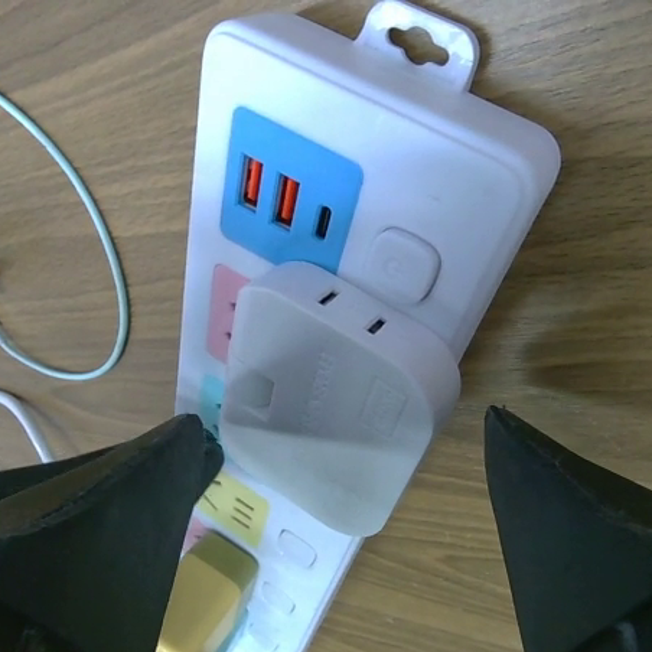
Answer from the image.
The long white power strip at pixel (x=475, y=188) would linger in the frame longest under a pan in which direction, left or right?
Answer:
right
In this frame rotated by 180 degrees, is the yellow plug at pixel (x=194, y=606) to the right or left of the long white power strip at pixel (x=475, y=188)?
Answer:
right
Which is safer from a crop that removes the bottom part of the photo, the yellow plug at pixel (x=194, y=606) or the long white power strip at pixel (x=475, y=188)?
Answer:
the long white power strip
